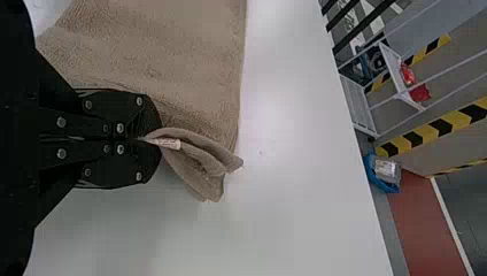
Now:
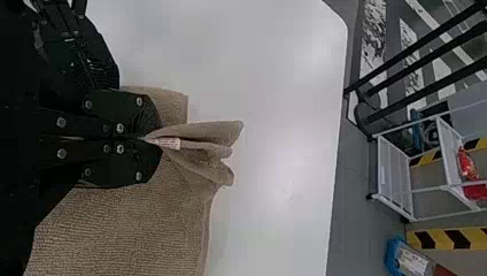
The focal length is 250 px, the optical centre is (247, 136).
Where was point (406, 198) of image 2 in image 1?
[368, 119]
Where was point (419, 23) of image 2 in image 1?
out of view
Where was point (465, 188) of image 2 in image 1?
[411, 92]
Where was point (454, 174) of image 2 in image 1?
[401, 84]
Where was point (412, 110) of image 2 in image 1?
[357, 47]
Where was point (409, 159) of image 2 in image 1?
[363, 88]
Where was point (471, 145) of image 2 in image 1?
[409, 61]
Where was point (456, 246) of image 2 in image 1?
[413, 145]
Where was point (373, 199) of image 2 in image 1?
hidden
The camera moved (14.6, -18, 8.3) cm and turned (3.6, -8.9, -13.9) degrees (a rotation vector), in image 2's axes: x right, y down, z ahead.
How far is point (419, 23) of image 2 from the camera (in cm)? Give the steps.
Same point in image 1: out of view, so can't triangulate
Depth by eye ≈ 408.3 cm
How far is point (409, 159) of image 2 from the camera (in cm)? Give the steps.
Same point in image 1: (363, 88)
Lens distortion: small
Without the rotation = (363, 88) rotated by (-3.6, 8.9, 13.9) degrees = (420, 137)
Parallax in y = 137 - 159 = -22 px
Pixels from centre = 137 - 136 = 1 px
Depth = (focal length · move down - pixels from centre · move ahead) / parallax = (250 · (-18) - 1 · 8.3) / (-22) = (-4500 - 8.3) / (-22) = -4508.3 / (-22) = 204.9 cm
